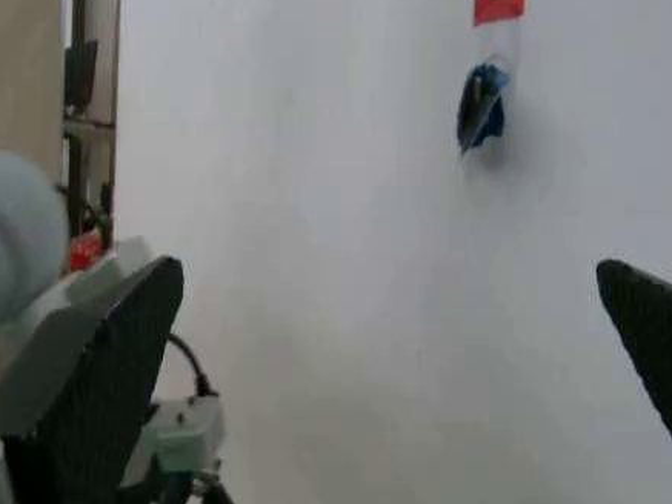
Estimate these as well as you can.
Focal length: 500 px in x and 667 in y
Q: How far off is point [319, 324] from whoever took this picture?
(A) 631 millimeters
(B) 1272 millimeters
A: (A) 631 millimeters
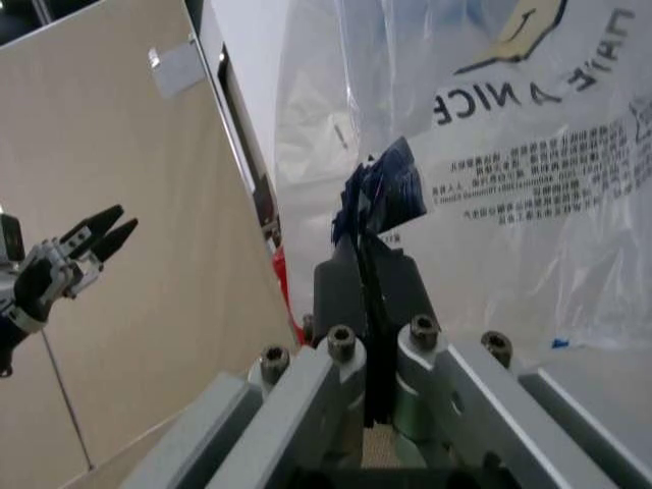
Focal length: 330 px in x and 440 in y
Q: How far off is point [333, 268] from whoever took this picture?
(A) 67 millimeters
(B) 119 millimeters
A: (B) 119 millimeters
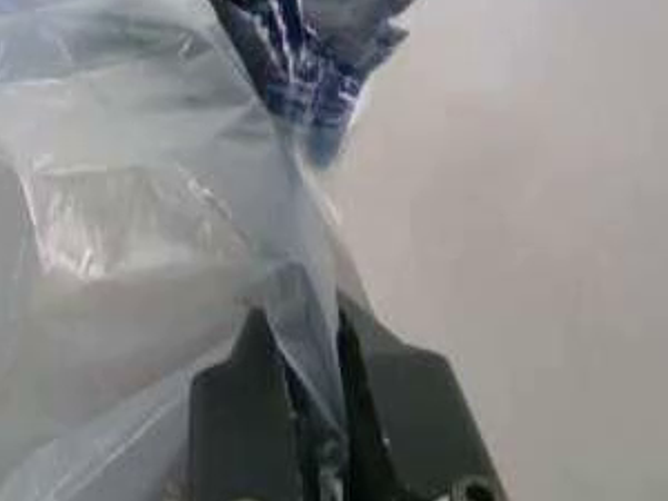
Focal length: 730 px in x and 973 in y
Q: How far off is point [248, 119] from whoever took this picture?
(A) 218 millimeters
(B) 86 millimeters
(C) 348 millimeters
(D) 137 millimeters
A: (D) 137 millimeters
